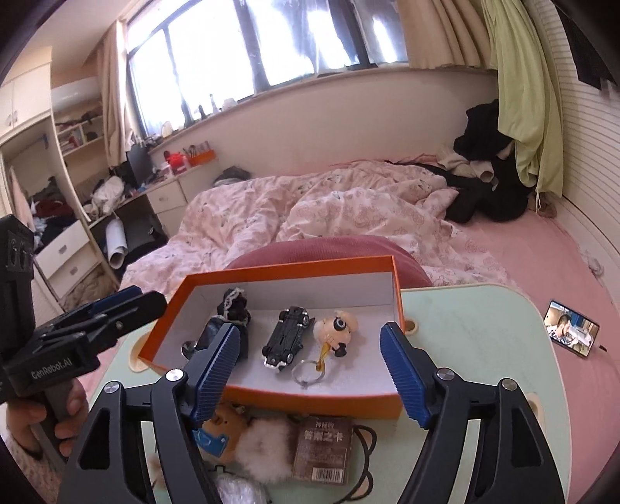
> What depth does the camera see the spot at (483, 247) at (metres)? Answer in JSON.
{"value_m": 0.524}
> From the camera's viewpoint, is the spot at (348, 132) closer in than the spot at (393, 330)? Answer in JSON.
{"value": false}
> Which has the larger depth value, the spot at (279, 433) or the spot at (340, 61)? Answer in JSON.
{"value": "spot at (340, 61)"}
